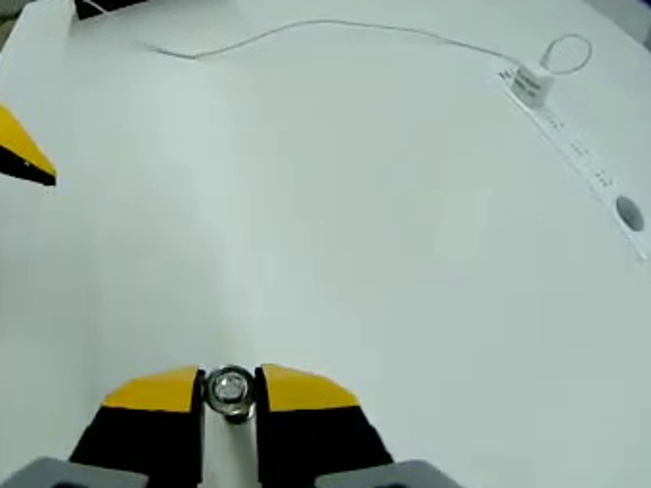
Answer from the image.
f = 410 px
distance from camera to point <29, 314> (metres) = 0.204
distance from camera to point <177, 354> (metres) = 0.210
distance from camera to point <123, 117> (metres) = 0.312
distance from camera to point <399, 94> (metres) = 0.364
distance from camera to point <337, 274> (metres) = 0.251
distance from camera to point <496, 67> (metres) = 0.420
